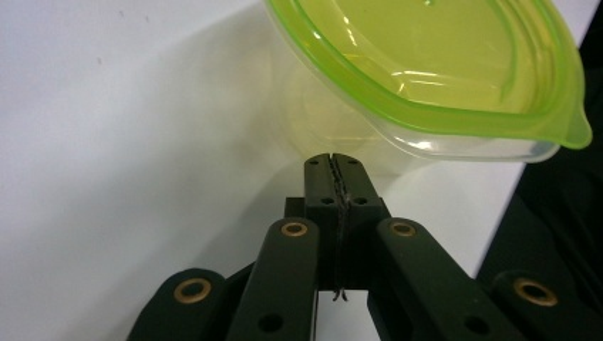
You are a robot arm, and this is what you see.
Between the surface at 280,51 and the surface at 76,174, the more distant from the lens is the surface at 280,51.
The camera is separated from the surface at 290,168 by 12 centimeters.
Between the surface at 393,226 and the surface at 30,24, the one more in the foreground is the surface at 393,226.
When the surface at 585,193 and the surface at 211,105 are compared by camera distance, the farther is the surface at 585,193.
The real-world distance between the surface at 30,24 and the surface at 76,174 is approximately 7 centimeters.
